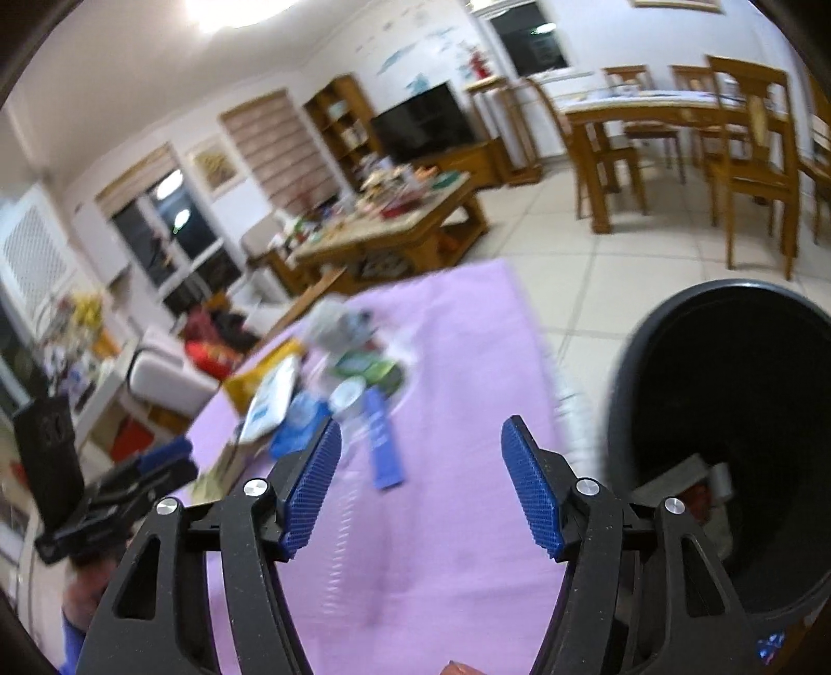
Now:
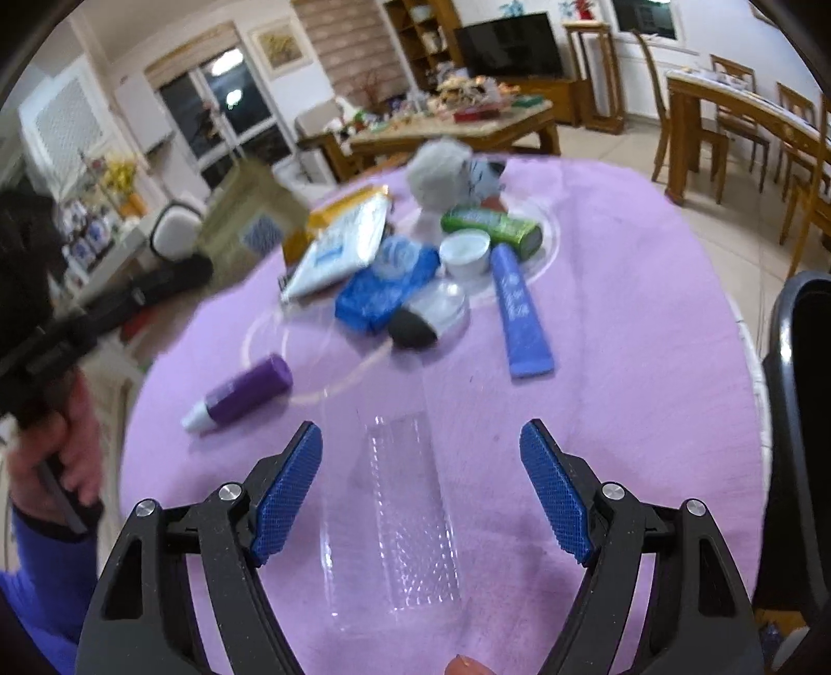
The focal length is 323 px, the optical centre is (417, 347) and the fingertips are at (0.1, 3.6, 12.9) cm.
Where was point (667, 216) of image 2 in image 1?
[510, 313]
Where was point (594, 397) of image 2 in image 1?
[429, 496]
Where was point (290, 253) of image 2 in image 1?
[240, 406]
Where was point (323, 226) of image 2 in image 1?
[257, 382]
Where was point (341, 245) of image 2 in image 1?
[266, 406]
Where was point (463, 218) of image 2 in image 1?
[346, 366]
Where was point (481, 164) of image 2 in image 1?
[354, 318]
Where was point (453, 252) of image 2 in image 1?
[341, 399]
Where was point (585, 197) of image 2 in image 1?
[444, 314]
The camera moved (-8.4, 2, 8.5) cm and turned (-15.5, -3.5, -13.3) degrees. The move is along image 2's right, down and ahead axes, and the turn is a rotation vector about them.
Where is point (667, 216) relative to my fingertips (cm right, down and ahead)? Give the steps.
In image 1: (510, 313)
Lens distortion: too large to triangulate
Estimated depth ≈ 18.9 cm
Right of the camera ≈ 20.6 cm
Down from the camera ≈ -10.8 cm
Offset = (right, down, depth) − fingertips = (20.6, -10.8, 18.9) − (0.1, 3.6, 12.9) = (20.5, -14.4, 6.0) cm
Is that point where the fingertips would close? no
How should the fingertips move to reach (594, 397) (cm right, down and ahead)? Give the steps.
In image 1: (429, 496)
Lens distortion: too large to triangulate
Estimated depth ≈ 14.4 cm
Right of the camera ≈ 8.9 cm
Down from the camera ≈ 2.5 cm
Offset = (right, down, depth) − fingertips = (8.9, 2.5, 14.4) − (0.1, 3.6, 12.9) = (8.8, -1.1, 1.5) cm
Is that point where the fingertips would close? no
